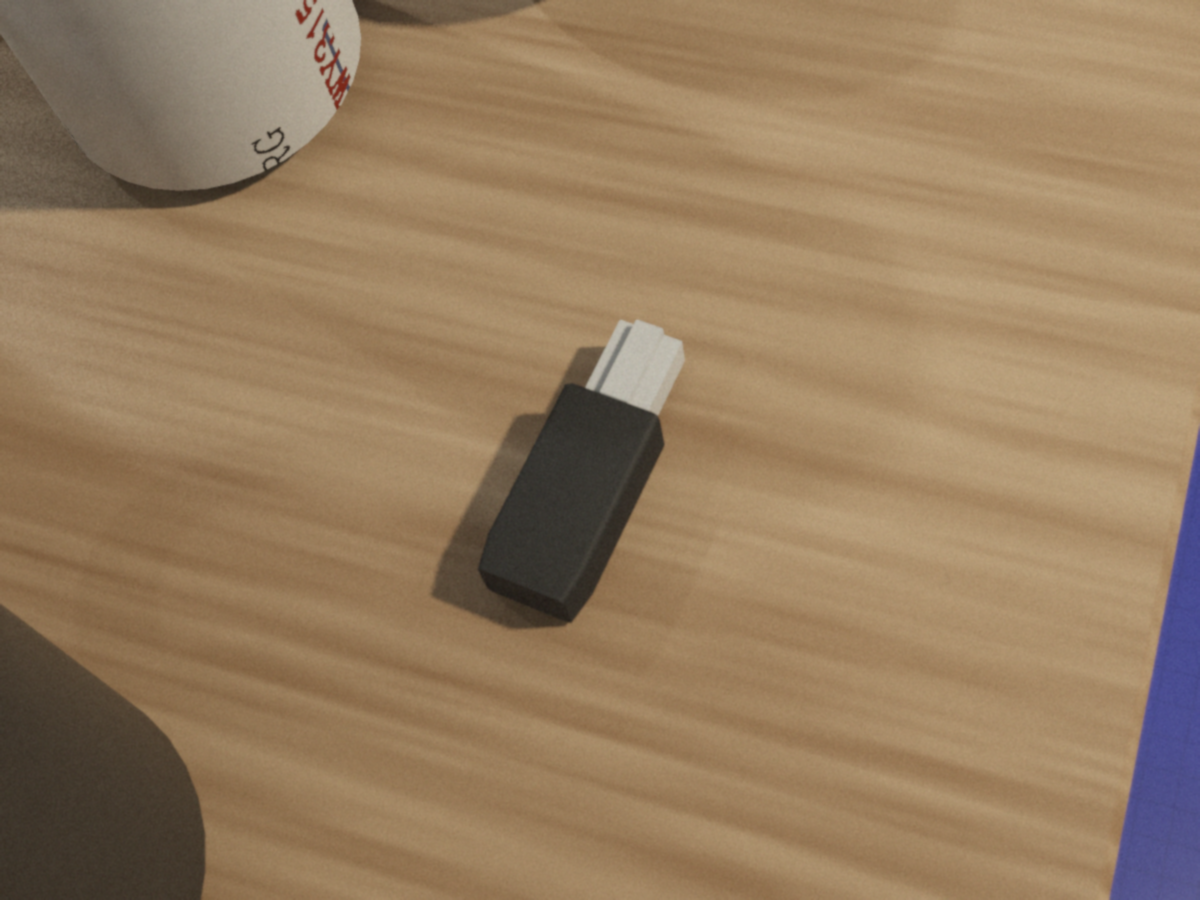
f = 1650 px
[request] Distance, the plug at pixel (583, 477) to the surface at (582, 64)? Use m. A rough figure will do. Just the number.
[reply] 0.09
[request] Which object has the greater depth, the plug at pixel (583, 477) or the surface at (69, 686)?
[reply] plug at pixel (583, 477)
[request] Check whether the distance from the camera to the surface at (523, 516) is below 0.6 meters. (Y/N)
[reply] Y
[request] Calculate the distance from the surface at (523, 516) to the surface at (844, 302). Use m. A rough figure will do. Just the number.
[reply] 0.07
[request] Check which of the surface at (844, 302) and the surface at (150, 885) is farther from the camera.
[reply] surface at (844, 302)
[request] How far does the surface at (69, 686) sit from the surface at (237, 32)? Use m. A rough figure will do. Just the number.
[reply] 0.12
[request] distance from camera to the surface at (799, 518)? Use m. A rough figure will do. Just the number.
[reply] 0.27
